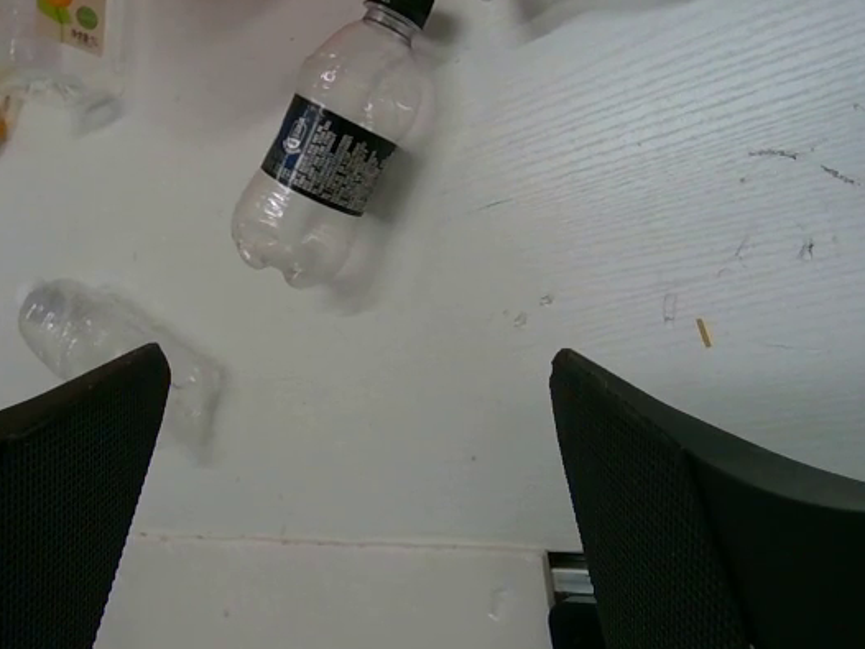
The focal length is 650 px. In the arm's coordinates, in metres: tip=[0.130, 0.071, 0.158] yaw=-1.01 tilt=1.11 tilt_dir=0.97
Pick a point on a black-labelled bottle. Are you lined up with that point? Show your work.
Black-labelled bottle: at (337, 160)
Going straight down, the gripper lands at: (596, 355)
Offset right in the image: about -0.102 m
Offset up in the image: about 0.089 m
Image right, in the arm's axes = (cos(yaw), sin(yaw)) = (cos(-1.01), sin(-1.01)) = (0.532, -0.847)
Image up, in the arm's axes = (-sin(yaw), cos(yaw)) = (0.847, 0.532)
Move = offset right * image right + offset up * image up = -0.102 * (0.532, -0.847) + 0.089 * (0.847, 0.532) = (0.021, 0.134) m
Goal = tip + move = (0.130, 0.071) + (0.021, 0.134) = (0.151, 0.205) m
Distance to move = sqrt(0.021^2 + 0.134^2) = 0.136 m
Lined up (within 0.02 m)? 0.136 >= 0.02, so no
